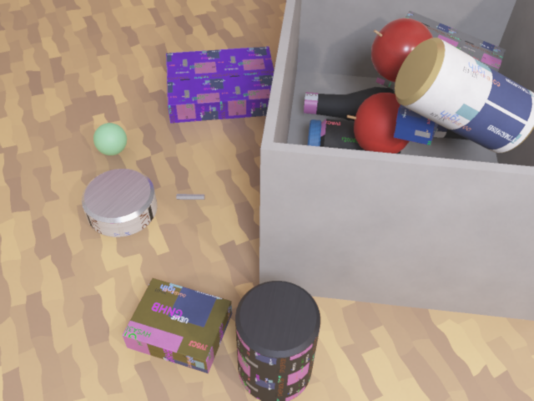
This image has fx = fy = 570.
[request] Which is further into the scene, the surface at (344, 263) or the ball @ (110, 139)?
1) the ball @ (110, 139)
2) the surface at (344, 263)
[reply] 1)
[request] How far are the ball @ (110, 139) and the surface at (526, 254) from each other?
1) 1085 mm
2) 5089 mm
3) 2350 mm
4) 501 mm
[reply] 4)
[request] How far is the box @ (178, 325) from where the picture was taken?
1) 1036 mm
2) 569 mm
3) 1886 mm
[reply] 2)
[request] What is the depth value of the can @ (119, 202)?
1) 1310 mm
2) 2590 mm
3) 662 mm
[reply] 3)
